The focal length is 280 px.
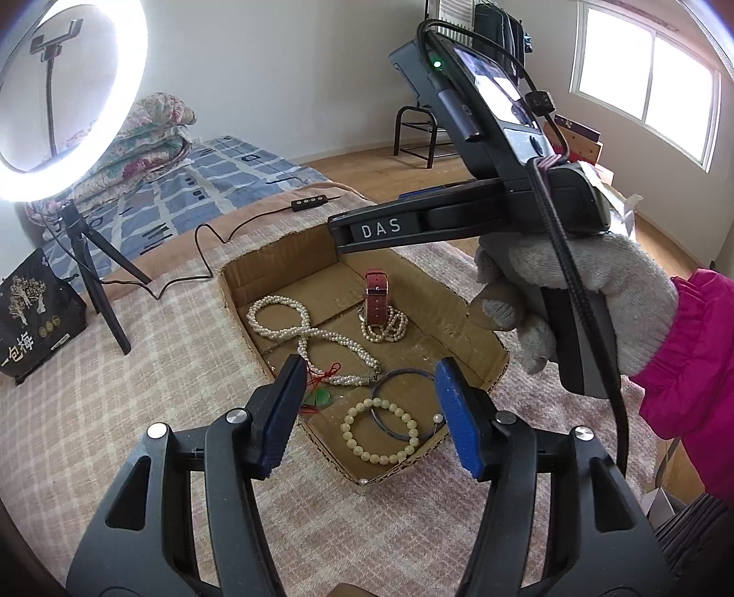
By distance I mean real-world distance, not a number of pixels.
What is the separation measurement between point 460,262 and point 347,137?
5.517ft

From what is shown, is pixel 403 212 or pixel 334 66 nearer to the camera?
pixel 403 212

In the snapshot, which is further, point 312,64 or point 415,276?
point 312,64

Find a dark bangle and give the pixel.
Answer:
(399, 404)

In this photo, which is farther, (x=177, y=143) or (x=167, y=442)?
(x=177, y=143)

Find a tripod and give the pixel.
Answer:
(93, 277)

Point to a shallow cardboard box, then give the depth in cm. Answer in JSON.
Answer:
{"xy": [459, 303], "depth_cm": 24.9}

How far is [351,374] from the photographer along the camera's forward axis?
24.7cm

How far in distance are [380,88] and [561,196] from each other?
2051 mm

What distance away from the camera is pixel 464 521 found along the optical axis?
15.4 centimetres

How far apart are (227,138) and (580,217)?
56.66 inches

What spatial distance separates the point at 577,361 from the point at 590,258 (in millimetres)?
71

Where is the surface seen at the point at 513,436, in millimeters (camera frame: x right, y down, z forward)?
(40, 41, 64)

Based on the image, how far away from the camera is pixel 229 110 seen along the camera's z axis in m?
1.126

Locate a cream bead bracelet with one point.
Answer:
(381, 432)

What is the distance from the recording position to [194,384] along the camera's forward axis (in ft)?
0.755

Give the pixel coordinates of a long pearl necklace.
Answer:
[298, 329]

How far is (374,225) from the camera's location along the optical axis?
0.123 metres

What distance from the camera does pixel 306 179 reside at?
2.089 ft

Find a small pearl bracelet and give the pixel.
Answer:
(390, 327)

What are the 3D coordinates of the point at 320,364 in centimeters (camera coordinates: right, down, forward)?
(-4.5, 7.0, 25.6)

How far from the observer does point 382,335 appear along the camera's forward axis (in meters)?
0.280

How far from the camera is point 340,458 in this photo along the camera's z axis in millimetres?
191
